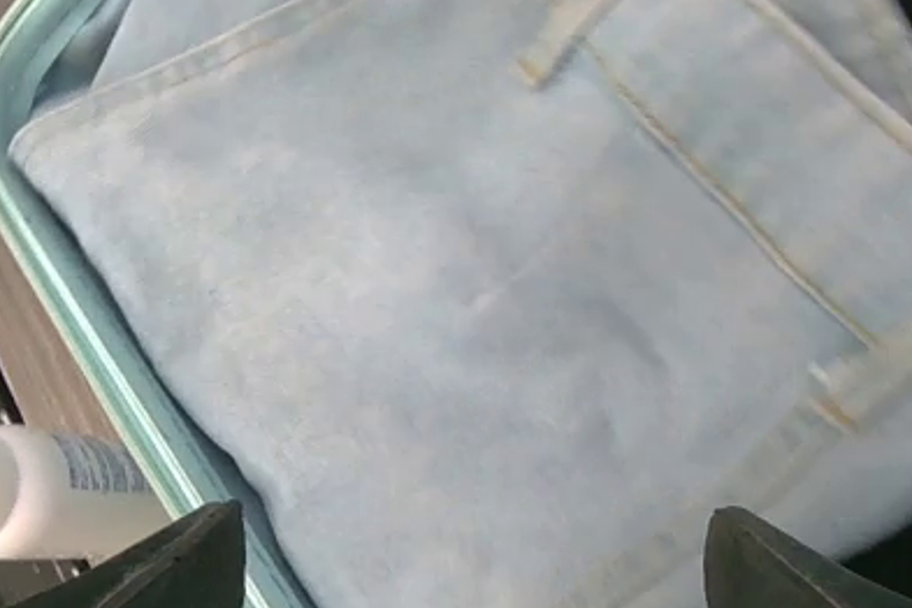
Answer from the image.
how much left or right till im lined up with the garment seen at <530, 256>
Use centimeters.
Looks like 1.6 cm right.
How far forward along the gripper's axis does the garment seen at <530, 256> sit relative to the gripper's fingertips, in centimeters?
Approximately 12.5 cm.
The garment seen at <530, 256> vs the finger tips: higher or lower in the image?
The garment seen at <530, 256> is higher in the image.
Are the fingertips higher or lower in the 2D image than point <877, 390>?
The fingertips are lower in the 2D image.
